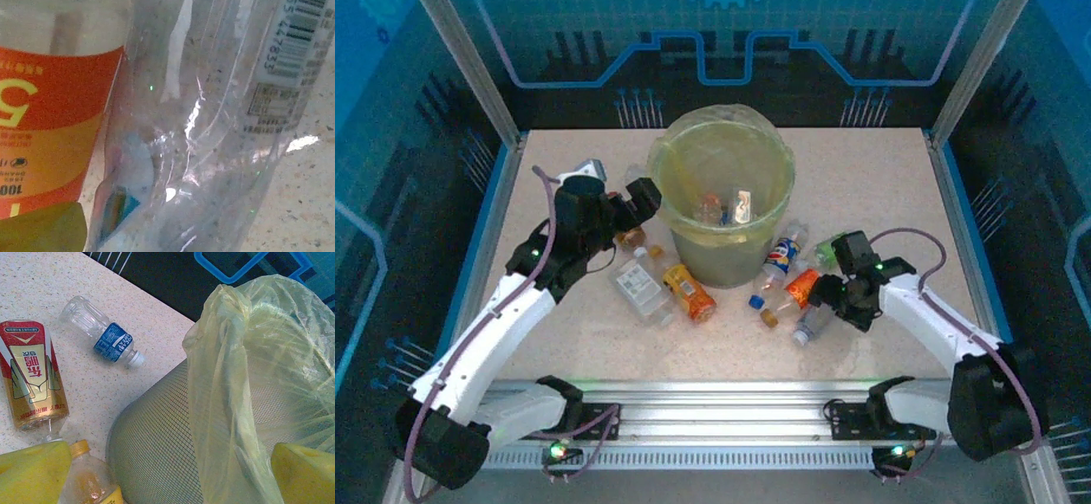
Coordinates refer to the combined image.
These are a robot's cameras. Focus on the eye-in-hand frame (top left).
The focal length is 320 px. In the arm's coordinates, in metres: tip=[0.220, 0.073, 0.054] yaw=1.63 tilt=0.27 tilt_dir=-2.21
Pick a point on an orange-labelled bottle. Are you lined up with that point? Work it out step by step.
Orange-labelled bottle: at (18, 121)
Spot straight below the gripper: (225, 170)
Gap right in the picture ≈ -0.047 m
Gap up in the picture ≈ 0.032 m
Picture right, in the arm's axes = (cos(yaw), sin(yaw)) = (cos(1.63), sin(1.63)) = (-0.059, 0.998)
Picture up, in the arm's axes = (-sin(yaw), cos(yaw)) = (-0.998, -0.059)
Move = gap right × picture right + gap up × picture up = -0.047 × (-0.059, 0.998) + 0.032 × (-0.998, -0.059) = (-0.029, -0.049) m
Target = tip + move = (0.220, 0.073) + (-0.029, -0.049) = (0.191, 0.024) m
Length of the move = √((-0.029)² + (-0.049)²) = 0.057 m
Lined up (within 0.02 m)? 0.057 ≥ 0.02, so no
